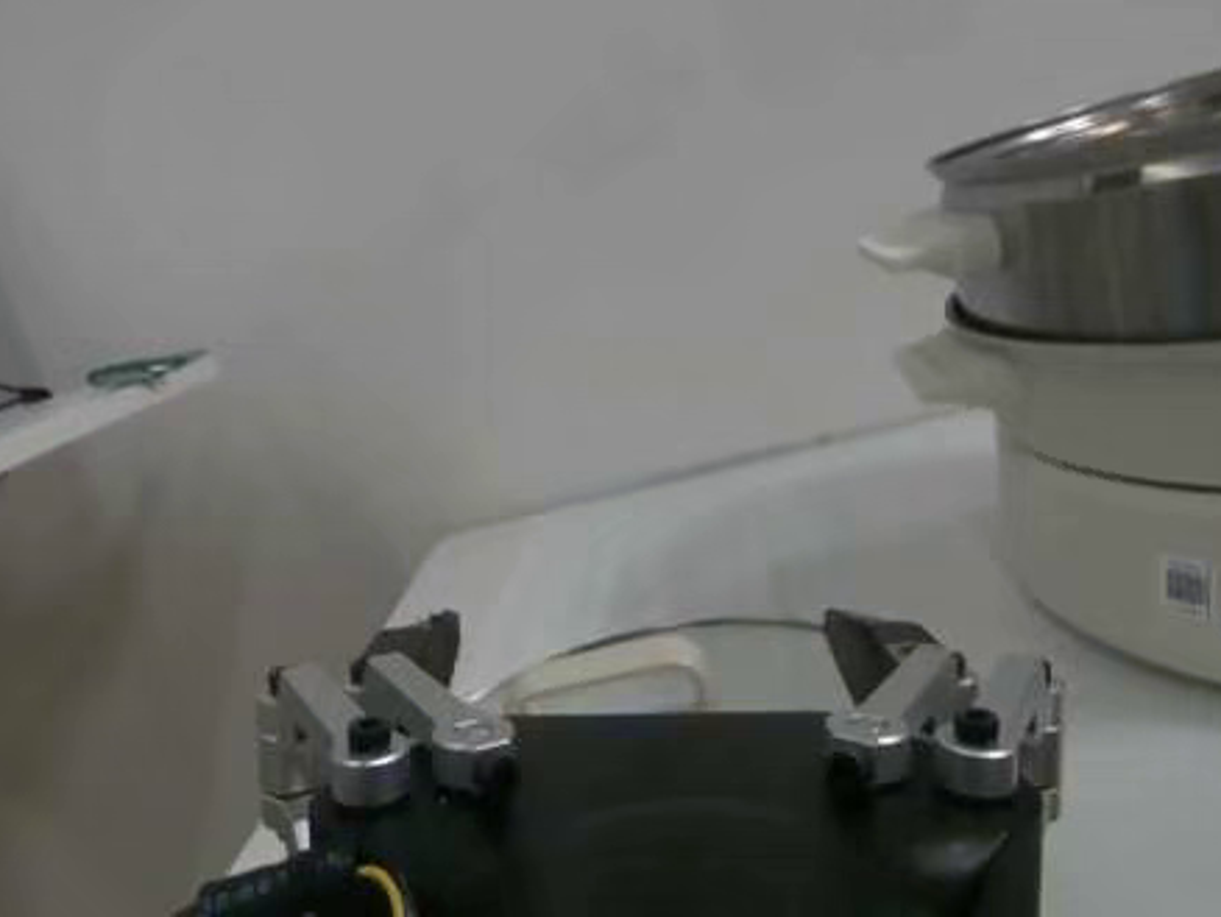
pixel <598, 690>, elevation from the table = 6.0 centimeters
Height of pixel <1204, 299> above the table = 16.3 centimeters
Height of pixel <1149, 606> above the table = 4.0 centimeters
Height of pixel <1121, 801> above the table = 0.0 centimeters
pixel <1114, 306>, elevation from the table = 16.2 centimeters
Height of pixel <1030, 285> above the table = 17.0 centimeters
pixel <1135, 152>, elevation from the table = 21.4 centimeters
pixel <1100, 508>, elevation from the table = 7.7 centimeters
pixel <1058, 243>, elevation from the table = 18.6 centimeters
